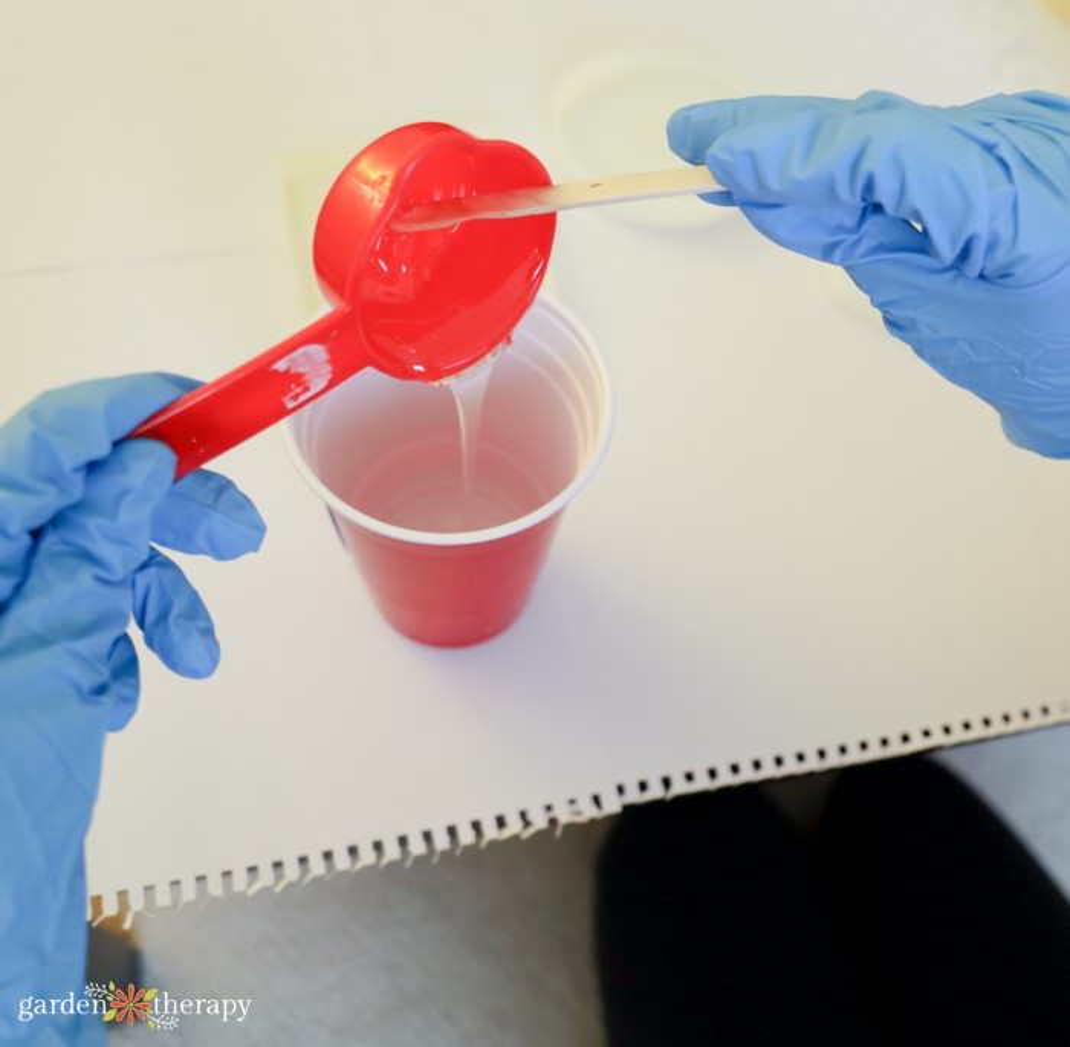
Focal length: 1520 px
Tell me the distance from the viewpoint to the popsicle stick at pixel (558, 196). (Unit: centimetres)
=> About 41.1 cm
